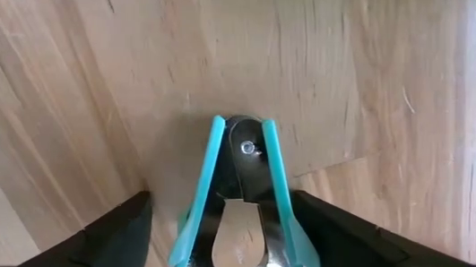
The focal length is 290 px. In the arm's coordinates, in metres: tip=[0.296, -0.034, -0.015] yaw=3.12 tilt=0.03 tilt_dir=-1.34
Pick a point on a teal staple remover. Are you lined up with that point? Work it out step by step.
Teal staple remover: at (243, 181)
Going straight down, the gripper lands at: (225, 202)
Error right in the picture ≈ 0.004 m
Error up in the picture ≈ 0.015 m
Picture right, in the arm's axes = (cos(yaw), sin(yaw)) = (cos(3.12), sin(3.12)) = (-1.000, 0.022)
Picture up, in the arm's axes = (-sin(yaw), cos(yaw)) = (-0.022, -1.000)
Move = error right * picture right + error up * picture up = 0.004 * (-1.000, 0.022) + 0.015 * (-0.022, -1.000) = (-0.004, -0.015) m
New position = tip + move = (0.296, -0.034) + (-0.004, -0.015) = (0.292, -0.049) m
Length of the move = sqrt((-0.004)^2 + (-0.015)^2) = 0.016 m
Lined up (within 0.02 m)? 0.016 < 0.02, so yes
